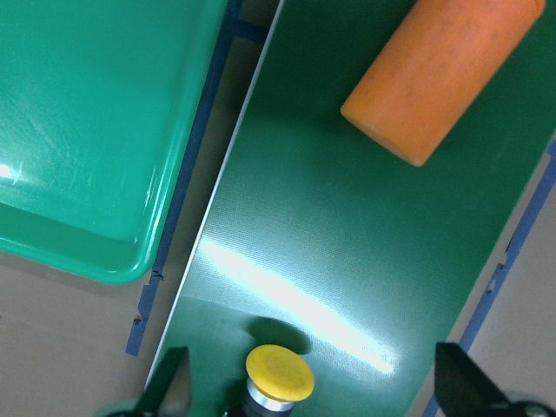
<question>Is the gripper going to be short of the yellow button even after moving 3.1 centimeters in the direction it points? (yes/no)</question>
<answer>Yes</answer>
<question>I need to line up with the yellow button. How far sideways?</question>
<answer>Left: 1.4 centimeters</answer>
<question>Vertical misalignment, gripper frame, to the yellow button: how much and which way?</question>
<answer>Down: 3.4 centimeters</answer>
